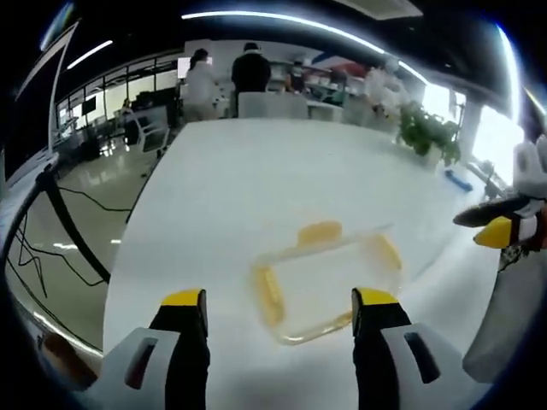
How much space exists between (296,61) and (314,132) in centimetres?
408.3

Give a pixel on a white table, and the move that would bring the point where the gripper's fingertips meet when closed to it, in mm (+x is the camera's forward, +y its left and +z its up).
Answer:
(257, 172), offset (302, 48, 130)

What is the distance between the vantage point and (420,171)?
0.581 meters

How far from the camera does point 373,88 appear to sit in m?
1.126

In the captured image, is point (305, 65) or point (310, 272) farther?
point (305, 65)

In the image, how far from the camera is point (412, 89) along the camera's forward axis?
3030 millimetres

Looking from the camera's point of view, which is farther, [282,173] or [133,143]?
[133,143]

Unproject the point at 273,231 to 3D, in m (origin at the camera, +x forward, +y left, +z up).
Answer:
(0.267, 0.008, -0.039)

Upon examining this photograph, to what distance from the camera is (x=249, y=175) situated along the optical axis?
408 millimetres

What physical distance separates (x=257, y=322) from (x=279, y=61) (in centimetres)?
482.5

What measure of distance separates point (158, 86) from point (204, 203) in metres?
4.814

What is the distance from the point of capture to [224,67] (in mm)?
2891

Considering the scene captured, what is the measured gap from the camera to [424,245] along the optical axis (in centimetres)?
24.8

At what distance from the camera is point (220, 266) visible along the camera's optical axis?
0.692ft

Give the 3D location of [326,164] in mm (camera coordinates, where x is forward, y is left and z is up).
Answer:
(494, -134, 117)

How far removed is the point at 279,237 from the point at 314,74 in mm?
4745

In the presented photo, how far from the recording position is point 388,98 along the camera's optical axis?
108.9 centimetres

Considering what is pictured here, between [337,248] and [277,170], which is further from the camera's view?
[277,170]
